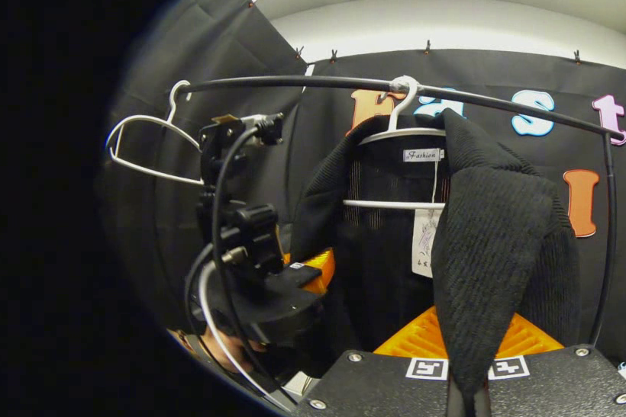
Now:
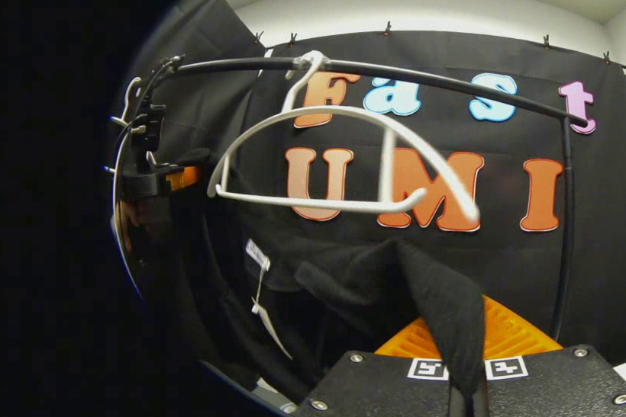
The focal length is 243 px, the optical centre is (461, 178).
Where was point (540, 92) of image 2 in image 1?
[575, 107]
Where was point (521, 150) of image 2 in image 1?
[561, 162]
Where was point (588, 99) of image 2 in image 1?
[619, 111]
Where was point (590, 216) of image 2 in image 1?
[625, 222]
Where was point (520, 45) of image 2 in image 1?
[553, 61]
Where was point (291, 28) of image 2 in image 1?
[330, 44]
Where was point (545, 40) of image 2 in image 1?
[575, 55]
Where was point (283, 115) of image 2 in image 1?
[388, 131]
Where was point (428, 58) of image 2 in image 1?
[469, 76]
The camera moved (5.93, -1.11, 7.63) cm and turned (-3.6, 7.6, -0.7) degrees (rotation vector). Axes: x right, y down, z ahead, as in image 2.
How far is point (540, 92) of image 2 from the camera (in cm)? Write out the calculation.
Match in image 1: (575, 107)
Lens distortion: too large to triangulate
Depth ≈ 98.2 cm
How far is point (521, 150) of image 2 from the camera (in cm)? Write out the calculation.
Match in image 1: (561, 162)
Lens distortion: too large to triangulate
Depth ≈ 92.1 cm
